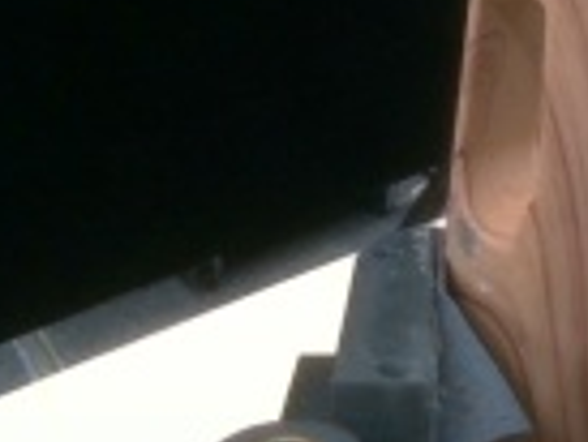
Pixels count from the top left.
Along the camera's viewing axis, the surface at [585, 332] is 0.090 m out.
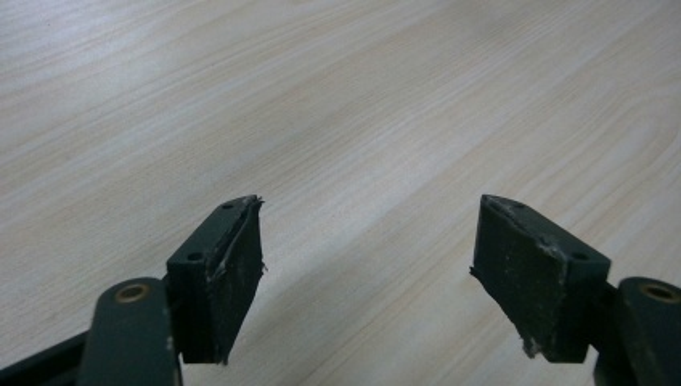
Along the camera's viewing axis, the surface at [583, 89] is 0.197 m out.
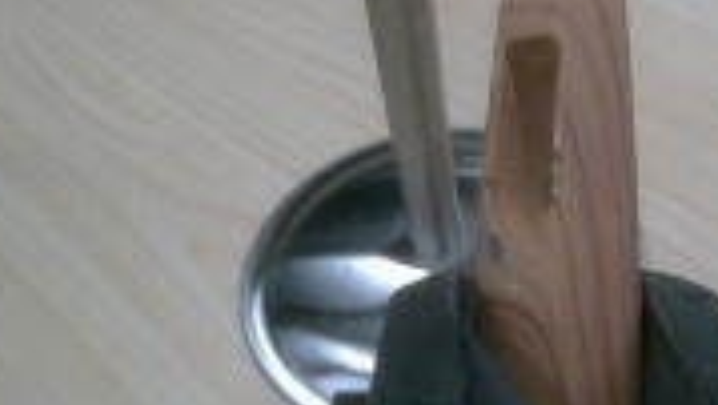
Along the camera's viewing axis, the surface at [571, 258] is 0.094 m out.
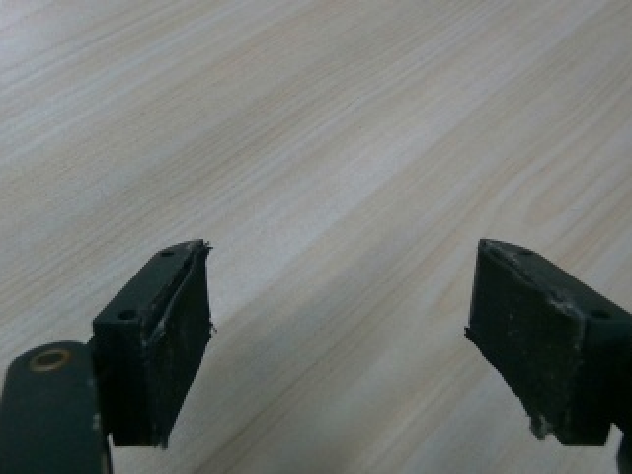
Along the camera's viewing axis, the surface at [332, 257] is 0.135 m out.
